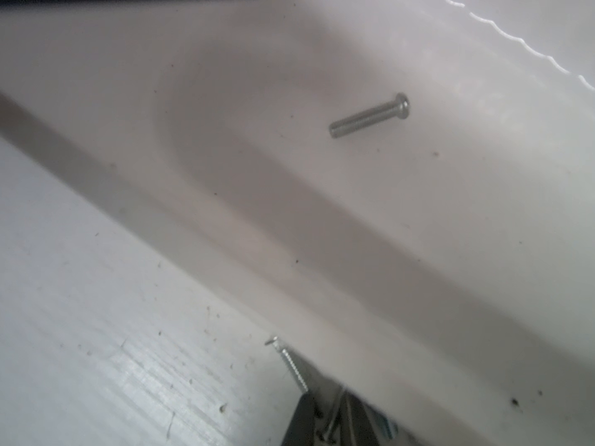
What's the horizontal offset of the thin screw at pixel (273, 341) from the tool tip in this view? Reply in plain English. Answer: From here, 2.0 cm to the left.
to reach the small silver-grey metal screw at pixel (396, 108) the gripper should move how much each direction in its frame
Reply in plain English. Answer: It needs 3.0 cm to the right, 8.4 cm up and 7.4 cm forward.
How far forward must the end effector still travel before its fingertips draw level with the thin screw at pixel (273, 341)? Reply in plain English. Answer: It's 1.6 cm.
